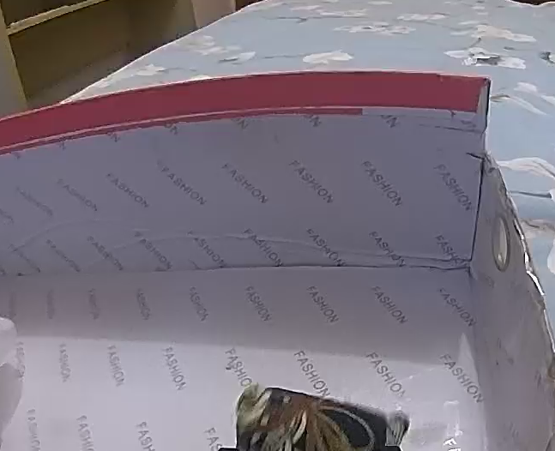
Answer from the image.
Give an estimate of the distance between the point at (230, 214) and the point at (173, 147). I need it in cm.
3.8 cm
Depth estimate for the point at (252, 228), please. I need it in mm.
225 mm
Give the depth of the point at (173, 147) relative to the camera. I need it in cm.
20.5 cm
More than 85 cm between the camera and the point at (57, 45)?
yes
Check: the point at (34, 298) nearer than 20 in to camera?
yes
